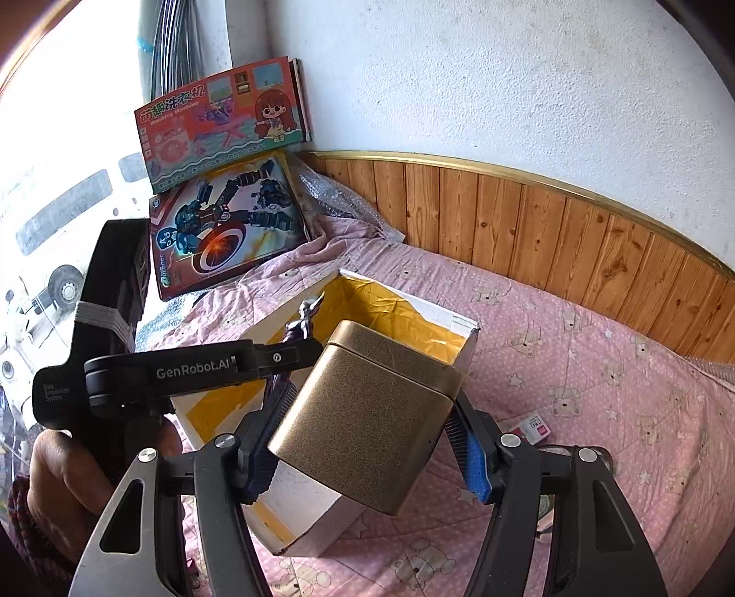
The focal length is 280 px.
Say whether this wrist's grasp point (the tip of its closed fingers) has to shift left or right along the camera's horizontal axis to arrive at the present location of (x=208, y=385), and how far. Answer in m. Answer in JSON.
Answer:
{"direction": "left", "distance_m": 0.067}

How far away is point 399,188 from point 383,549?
2.246ft

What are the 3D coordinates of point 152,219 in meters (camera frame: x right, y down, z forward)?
(-0.607, -0.259, 0.598)

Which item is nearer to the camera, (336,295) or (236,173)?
(336,295)

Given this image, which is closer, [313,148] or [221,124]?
[221,124]

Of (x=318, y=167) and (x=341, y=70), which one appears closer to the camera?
(x=341, y=70)

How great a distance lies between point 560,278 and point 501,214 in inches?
7.08

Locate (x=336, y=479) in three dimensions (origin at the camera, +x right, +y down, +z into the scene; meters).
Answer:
(-0.009, 0.047, 0.069)

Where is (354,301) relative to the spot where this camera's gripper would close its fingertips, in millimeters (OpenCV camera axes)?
(-21, -51, 311)

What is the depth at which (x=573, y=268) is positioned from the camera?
447 millimetres

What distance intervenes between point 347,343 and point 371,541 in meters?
0.28

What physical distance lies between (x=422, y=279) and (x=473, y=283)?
0.11 m

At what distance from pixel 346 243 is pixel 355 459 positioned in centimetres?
66.5

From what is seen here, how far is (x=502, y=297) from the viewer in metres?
0.51

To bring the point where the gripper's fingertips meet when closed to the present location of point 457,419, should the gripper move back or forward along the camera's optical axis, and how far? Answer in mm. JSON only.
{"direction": "back", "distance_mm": 39}

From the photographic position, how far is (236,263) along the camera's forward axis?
0.64 meters

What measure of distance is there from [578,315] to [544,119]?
373 millimetres

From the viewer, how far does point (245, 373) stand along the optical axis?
0.12 m

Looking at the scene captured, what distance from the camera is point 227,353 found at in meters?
0.11

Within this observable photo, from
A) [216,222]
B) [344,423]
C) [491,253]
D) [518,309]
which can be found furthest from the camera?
[216,222]

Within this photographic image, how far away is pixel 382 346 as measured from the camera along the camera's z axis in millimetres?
89

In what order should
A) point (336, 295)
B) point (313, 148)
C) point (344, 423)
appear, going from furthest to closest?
point (313, 148) > point (336, 295) > point (344, 423)

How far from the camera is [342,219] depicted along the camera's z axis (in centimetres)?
72.5

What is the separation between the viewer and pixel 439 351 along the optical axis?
1.217 ft

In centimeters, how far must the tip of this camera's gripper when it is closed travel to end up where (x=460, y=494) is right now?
24.2

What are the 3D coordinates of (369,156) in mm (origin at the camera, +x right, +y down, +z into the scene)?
(5, -384, 629)

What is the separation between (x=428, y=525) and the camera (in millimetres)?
239
